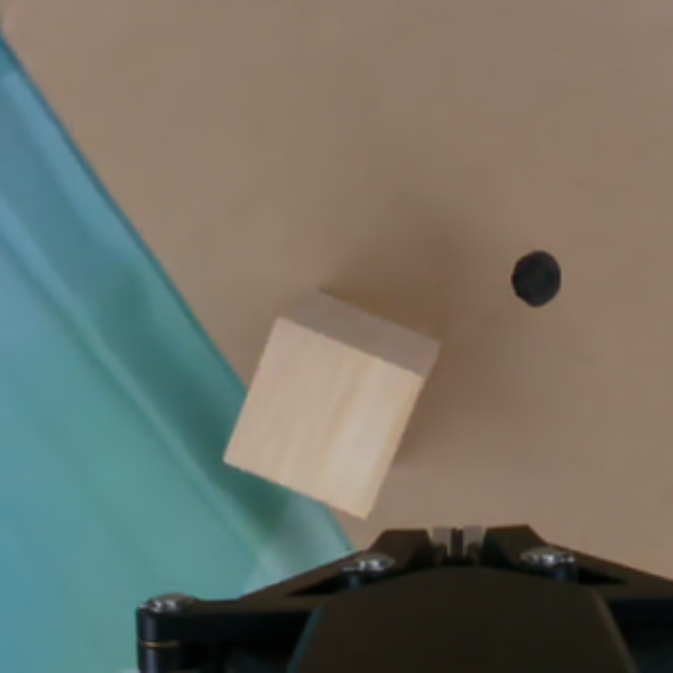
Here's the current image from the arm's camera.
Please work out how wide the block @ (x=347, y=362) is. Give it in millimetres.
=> 58 mm.
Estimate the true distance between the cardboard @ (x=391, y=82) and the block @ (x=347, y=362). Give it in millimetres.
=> 118 mm.
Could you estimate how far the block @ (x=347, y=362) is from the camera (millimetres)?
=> 360 mm.
